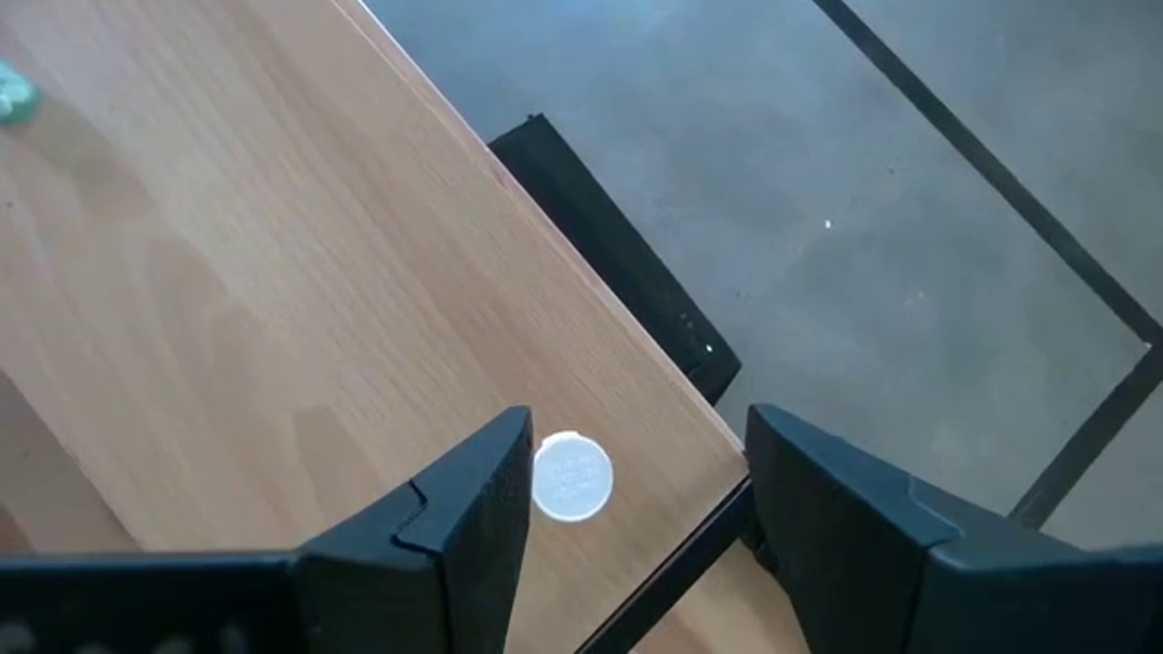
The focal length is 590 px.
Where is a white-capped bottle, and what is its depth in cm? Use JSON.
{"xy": [573, 476], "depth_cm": 18.6}
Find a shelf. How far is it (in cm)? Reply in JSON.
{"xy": [273, 273], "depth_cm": 24.8}
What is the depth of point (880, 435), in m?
1.311
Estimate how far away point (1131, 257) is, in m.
1.552
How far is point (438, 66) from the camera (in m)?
1.333
